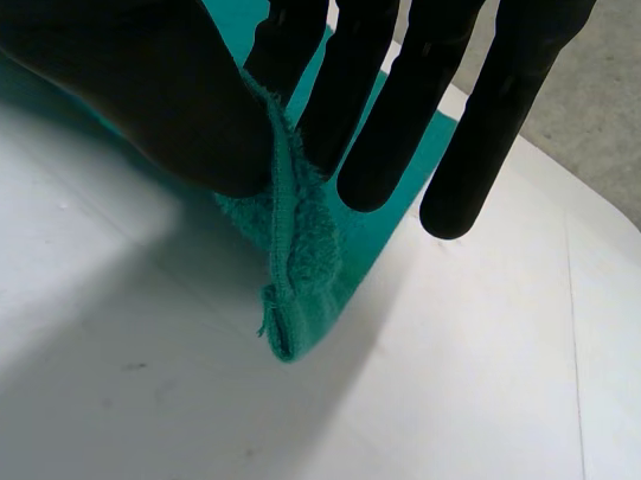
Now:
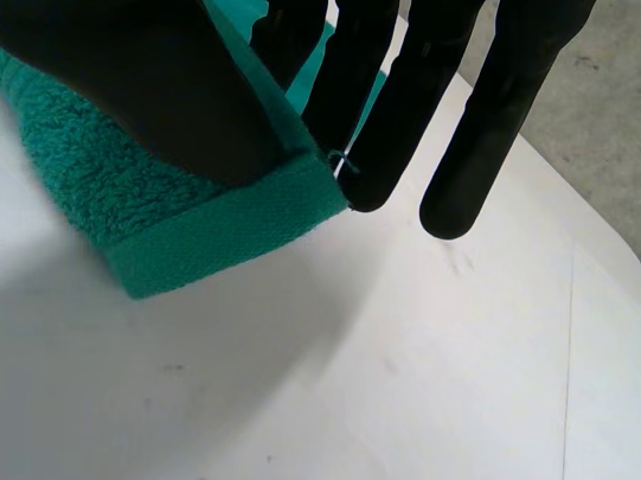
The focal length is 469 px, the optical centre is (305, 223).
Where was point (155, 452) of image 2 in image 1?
[118, 455]
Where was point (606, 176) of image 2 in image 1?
[589, 147]
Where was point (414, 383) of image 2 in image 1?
[407, 363]
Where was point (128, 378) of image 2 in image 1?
[84, 380]
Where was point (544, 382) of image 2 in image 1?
[550, 351]
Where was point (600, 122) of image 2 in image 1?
[575, 95]
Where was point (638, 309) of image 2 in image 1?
out of view
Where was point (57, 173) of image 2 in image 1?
moved
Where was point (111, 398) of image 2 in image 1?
[65, 403]
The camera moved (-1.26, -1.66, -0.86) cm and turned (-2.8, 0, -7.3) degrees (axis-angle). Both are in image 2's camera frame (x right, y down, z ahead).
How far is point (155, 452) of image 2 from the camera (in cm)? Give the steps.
In image 1: (118, 455)
Lens distortion: small
Corrected for the turn = (118, 455) rotated by (2.8, 0, 7.3) degrees = (96, 402)
Parallax in x = 96 - 155 = -59 px
Pixels from centre = 96 - 305 = -209 px
Depth = (focal length * move right - pixels from centre * move ahead) / parallax = (469 * (-1.26) - (-209) * (-0.86)) / (-59) = (-590.94 - 179.74) / (-59) = -770.68 / (-59) = 13.1 cm
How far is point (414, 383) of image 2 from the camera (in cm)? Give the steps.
In image 1: (407, 363)
Lens distortion: small
Corrected for the turn = (407, 363) rotated by (2.8, 0, 7.3) degrees = (389, 350)
Parallax in y = 350 - 383 = -33 px
Pixels from centre = 350 - 223 = 127 px
Depth = (focal length * move down - pixels from centre * move ahead) / parallax = (469 * (-1.66) - 127 * (-0.86)) / (-33) = (-778.54 - (-109.22)) / (-33) = -669.32 / (-33) = 20.3 cm
